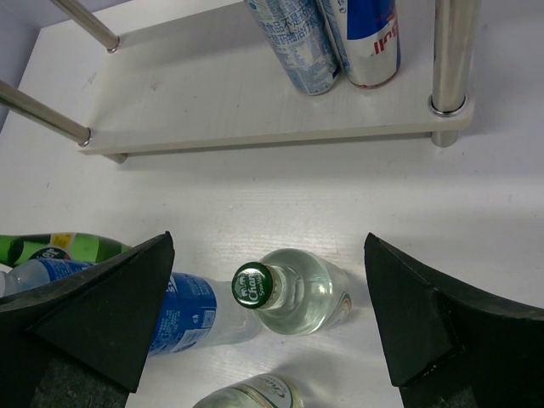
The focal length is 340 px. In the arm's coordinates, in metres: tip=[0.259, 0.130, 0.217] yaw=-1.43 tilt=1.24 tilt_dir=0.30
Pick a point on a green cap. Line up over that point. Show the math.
Green cap: pixel (252, 280)
Where the gripper would land: (333, 272)
Gap right in the picture ≈ -0.031 m
Gap up in the picture ≈ -0.012 m
Picture right, in the arm's axes = (cos(yaw), sin(yaw)) = (cos(-1.43), sin(-1.43)) = (0.140, -0.990)
Picture up, in the arm's axes = (-sin(yaw), cos(yaw)) = (0.990, 0.140)
Move = gap right × picture right + gap up × picture up = -0.031 × (0.140, -0.990) + (-0.012) × (0.990, 0.140) = (-0.016, 0.029) m
Target = tip + move = (0.259, 0.130) + (-0.016, 0.029) = (0.243, 0.159) m
Length of the move = √((-0.016)² + 0.029²) = 0.033 m
Lined up to begin with (within 0.02 m)? 0.033 ≥ 0.02, so no
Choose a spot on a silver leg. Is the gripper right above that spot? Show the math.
Silver leg: pixel (456, 21)
Where the gripper would land: (333, 272)
Gap right in the picture ≈ 0.099 m
Gap up in the picture ≈ 0.132 m
Picture right, in the arm's axes = (cos(yaw), sin(yaw)) = (cos(-1.43), sin(-1.43)) = (0.140, -0.990)
Picture up, in the arm's axes = (-sin(yaw), cos(yaw)) = (0.990, 0.140)
Move = gap right × picture right + gap up × picture up = 0.099 × (0.140, -0.990) + 0.132 × (0.990, 0.140) = (0.145, -0.080) m
Target = tip + move = (0.259, 0.130) + (0.145, -0.080) = (0.404, 0.050) m
Length of the move = √(0.145² + (-0.080)²) = 0.166 m
Lined up (within 0.02 m)? 0.166 ≥ 0.02, so no
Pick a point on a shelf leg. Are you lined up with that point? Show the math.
Shelf leg: pixel (14, 99)
Where the gripper would land: (333, 272)
Gap right in the picture ≈ -0.346 m
Gap up in the picture ≈ 0.202 m
Picture right, in the arm's axes = (cos(yaw), sin(yaw)) = (cos(-1.43), sin(-1.43)) = (0.140, -0.990)
Picture up, in the arm's axes = (-sin(yaw), cos(yaw)) = (0.990, 0.140)
Move = gap right × picture right + gap up × picture up = -0.346 × (0.140, -0.990) + 0.202 × (0.990, 0.140) = (0.152, 0.371) m
Target = tip + move = (0.259, 0.130) + (0.152, 0.371) = (0.411, 0.501) m
Length of the move = √(0.152² + 0.371²) = 0.401 m
Lined up (within 0.02 m)? 0.401 ≥ 0.02, so no
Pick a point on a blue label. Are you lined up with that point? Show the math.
Blue label: pixel (185, 319)
Where the gripper would land: (333, 272)
Gap right in the picture ≈ -0.103 m
Gap up in the picture ≈ -0.034 m
Picture right, in the arm's axes = (cos(yaw), sin(yaw)) = (cos(-1.43), sin(-1.43)) = (0.140, -0.990)
Picture up, in the arm's axes = (-sin(yaw), cos(yaw)) = (0.990, 0.140)
Move = gap right × picture right + gap up × picture up = -0.103 × (0.140, -0.990) + (-0.034) × (0.990, 0.140) = (-0.048, 0.097) m
Target = tip + move = (0.259, 0.130) + (-0.048, 0.097) = (0.211, 0.227) m
Length of the move = √((-0.048)² + 0.097²) = 0.108 m
Lined up (within 0.02 m)? 0.108 ≥ 0.02, so no
